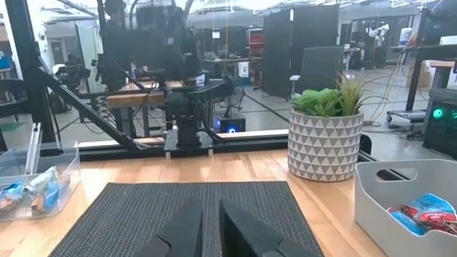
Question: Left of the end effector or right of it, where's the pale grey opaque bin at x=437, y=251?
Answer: right

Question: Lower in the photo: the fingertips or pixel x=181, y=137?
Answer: the fingertips

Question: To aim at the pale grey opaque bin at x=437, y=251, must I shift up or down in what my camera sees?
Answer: down

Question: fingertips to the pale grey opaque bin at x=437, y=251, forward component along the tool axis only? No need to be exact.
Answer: 5 inches

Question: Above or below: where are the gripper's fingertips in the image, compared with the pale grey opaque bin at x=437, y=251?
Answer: above

